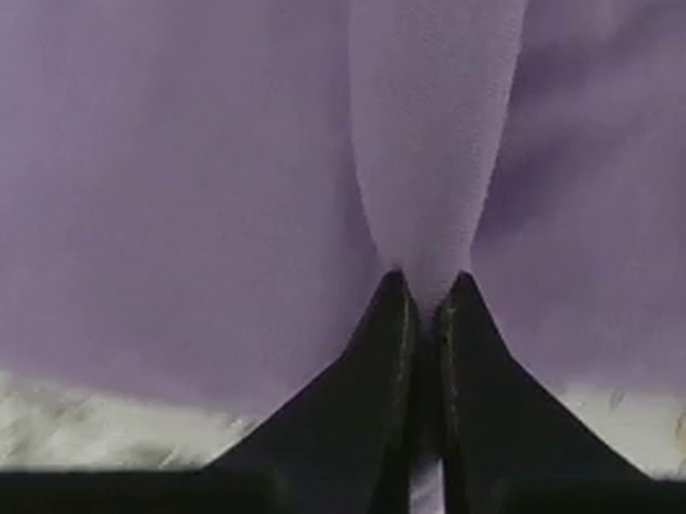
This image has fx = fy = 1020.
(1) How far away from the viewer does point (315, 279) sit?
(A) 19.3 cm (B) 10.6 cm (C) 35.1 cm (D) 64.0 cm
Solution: (A) 19.3 cm
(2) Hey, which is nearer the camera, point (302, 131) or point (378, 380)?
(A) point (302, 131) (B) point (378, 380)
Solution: (B) point (378, 380)
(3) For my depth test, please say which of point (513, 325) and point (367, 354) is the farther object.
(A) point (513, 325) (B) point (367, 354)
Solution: (A) point (513, 325)
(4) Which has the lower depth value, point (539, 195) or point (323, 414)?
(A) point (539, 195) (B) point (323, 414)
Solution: (B) point (323, 414)
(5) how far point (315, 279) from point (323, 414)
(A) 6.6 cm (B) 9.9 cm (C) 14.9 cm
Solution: (B) 9.9 cm
